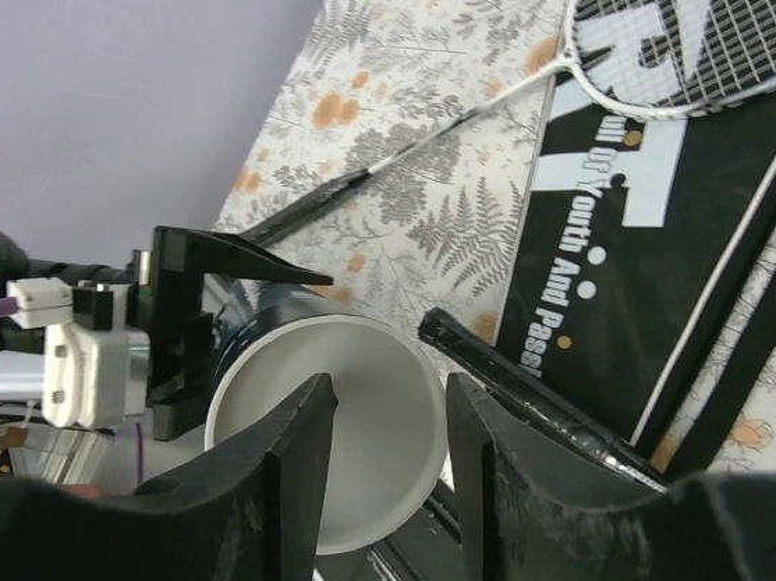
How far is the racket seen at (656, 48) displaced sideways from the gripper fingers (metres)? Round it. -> right 0.19
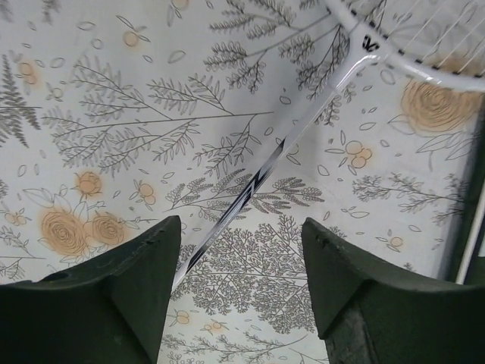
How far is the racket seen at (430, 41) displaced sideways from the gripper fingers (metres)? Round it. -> right 0.10
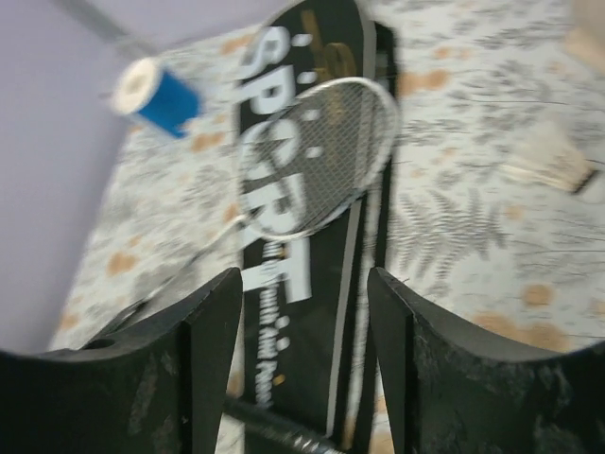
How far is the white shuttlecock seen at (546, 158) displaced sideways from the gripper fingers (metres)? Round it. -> right 0.23
